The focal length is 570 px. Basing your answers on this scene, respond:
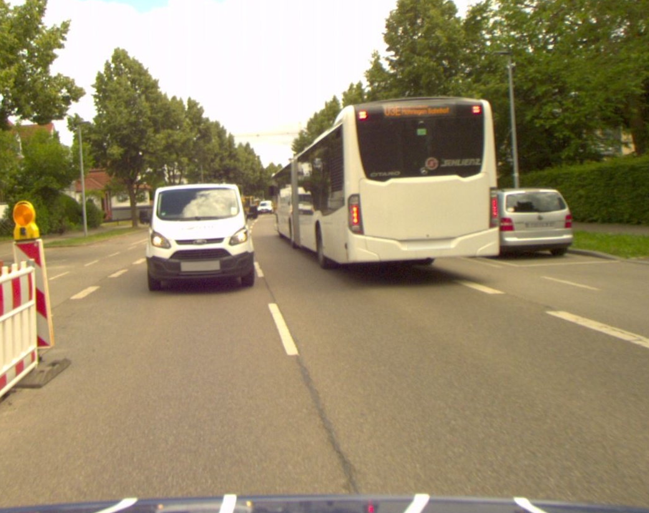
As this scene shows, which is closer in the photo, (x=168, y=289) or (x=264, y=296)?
(x=264, y=296)

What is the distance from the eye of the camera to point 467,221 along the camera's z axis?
28.7 feet

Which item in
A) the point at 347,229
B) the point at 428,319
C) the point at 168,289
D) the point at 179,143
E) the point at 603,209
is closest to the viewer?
the point at 428,319

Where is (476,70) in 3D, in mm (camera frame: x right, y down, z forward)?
(6634, -8549, 26816)

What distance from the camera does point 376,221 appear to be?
27.8 ft

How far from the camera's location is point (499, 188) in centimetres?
882

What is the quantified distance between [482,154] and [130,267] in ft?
33.5

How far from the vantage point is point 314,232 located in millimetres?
13346

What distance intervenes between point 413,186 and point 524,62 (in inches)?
758

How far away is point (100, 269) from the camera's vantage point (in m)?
15.0

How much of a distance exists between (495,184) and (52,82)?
12.4 m

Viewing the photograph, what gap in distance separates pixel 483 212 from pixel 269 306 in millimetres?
3529

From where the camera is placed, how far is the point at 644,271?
11.9m

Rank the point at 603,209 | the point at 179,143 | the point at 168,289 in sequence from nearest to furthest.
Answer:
the point at 168,289, the point at 603,209, the point at 179,143

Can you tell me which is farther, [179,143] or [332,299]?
[179,143]

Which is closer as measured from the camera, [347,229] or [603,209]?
[347,229]

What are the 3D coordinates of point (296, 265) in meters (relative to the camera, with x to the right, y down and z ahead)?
(-0.83, 0.21, 14.40)

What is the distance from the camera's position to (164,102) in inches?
1425

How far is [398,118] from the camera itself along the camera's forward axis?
8.49 m

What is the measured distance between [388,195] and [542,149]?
878 inches

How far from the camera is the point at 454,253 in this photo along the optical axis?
29.0 ft

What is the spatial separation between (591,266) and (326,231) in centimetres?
551

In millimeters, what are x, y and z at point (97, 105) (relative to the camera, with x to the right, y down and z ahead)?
(-16456, -10817, 37940)
